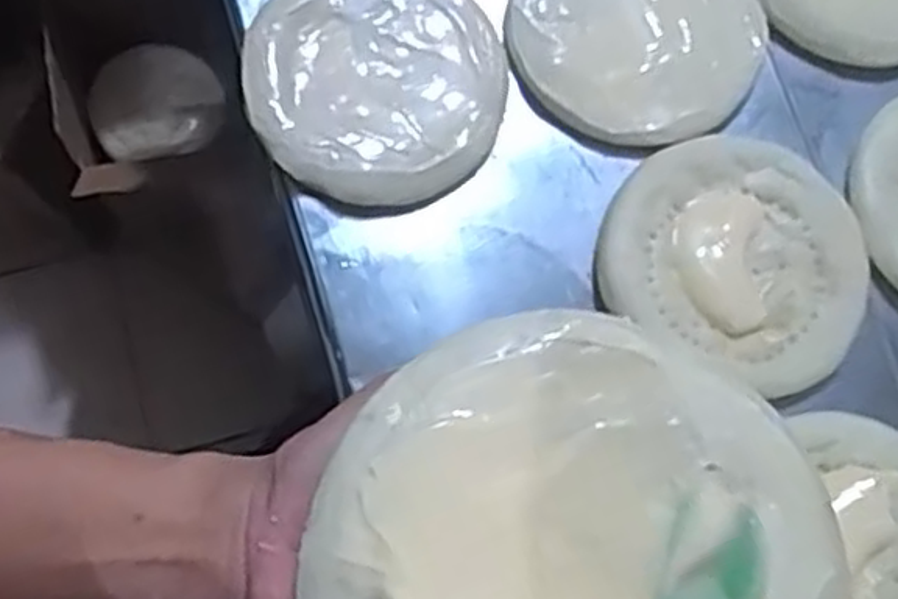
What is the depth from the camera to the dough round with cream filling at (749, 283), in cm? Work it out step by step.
Edge pixels: (618, 190), (861, 325)
Real size parallel to the image plane ≈ 15.5 cm
Size in the image = sqrt((861 - 618)^2 + (325 - 190)^2) = 278 px
Focal length ≈ 980 px
Depth = focal length * real size / size in the image = 980 * 15.5 / 278 = 54.6 cm
